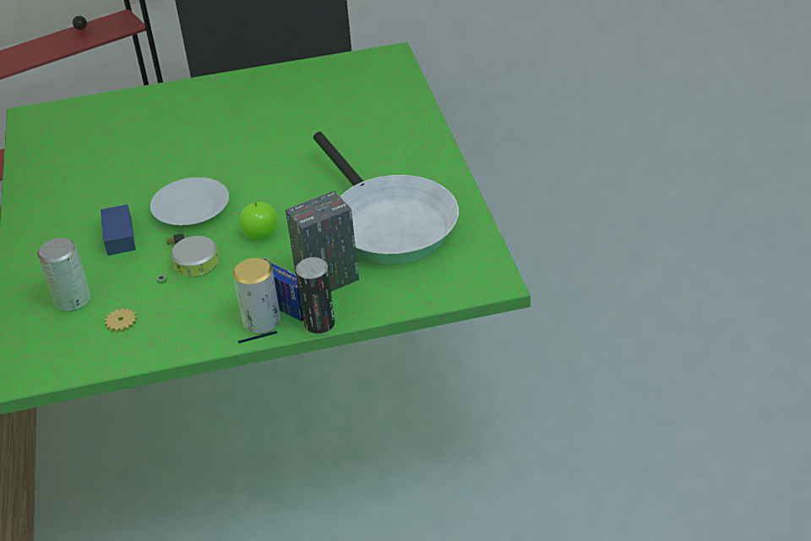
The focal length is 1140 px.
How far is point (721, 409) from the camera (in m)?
2.587
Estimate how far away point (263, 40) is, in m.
2.902
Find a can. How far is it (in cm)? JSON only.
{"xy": [315, 295], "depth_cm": 189.6}
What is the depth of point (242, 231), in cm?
214.9
